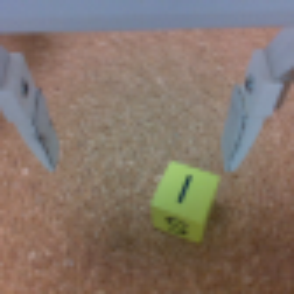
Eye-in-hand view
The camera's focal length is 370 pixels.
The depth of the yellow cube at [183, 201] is 22.4 cm.
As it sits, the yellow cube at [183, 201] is 3.6 cm tall.
